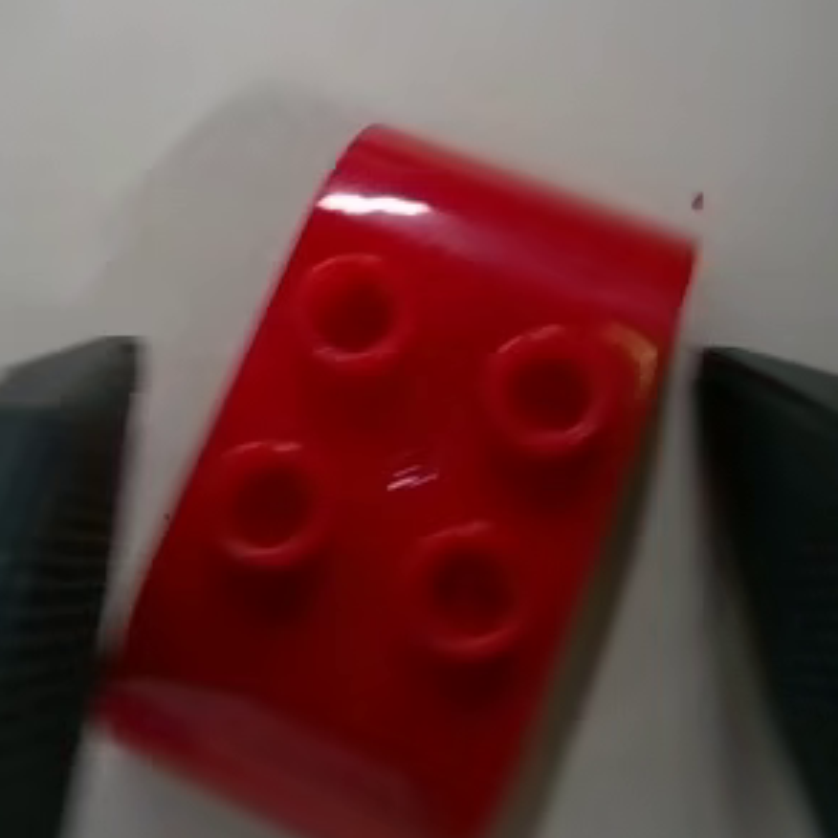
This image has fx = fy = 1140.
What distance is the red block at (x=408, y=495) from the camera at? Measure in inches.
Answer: 3 inches.
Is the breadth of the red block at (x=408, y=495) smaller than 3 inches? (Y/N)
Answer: Y
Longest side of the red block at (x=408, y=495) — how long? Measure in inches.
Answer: Roughly 2 inches.
